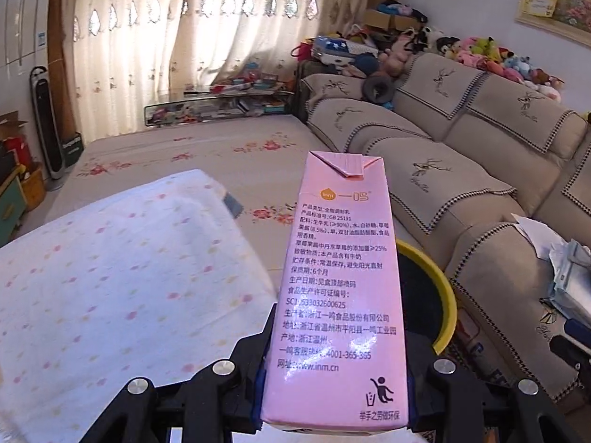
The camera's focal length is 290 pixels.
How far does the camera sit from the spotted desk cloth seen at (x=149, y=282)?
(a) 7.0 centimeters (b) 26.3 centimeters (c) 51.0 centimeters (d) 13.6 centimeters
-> (b)
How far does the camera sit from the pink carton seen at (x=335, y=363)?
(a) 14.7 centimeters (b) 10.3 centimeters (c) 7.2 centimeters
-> (c)
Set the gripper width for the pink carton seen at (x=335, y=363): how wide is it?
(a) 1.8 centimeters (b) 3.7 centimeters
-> (b)
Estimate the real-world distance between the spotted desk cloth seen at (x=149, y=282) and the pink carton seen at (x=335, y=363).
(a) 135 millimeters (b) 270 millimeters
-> (b)
